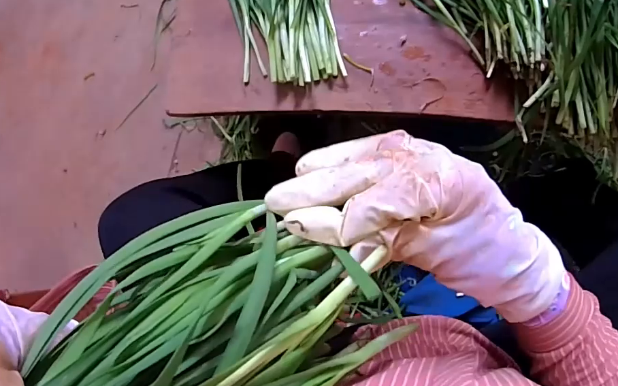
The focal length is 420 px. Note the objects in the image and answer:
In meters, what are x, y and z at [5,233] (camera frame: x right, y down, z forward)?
(-0.907, 0.091, 1.010)

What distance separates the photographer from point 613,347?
21.8 cm

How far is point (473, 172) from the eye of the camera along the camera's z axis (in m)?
0.212

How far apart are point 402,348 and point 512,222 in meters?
0.178

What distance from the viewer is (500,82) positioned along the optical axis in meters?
0.435

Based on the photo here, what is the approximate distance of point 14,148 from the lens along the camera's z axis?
1.018m

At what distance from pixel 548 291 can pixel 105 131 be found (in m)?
0.999

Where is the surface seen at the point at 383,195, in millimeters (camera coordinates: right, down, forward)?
(37, 1, 210)

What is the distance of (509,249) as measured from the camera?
209 mm

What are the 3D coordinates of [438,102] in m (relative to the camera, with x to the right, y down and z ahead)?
(0.146, -0.104, 0.449)

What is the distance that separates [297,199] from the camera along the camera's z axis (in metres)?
0.237

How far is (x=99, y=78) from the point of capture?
0.973m

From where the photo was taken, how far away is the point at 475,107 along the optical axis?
44.5 centimetres

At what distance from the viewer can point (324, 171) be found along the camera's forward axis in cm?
24.0
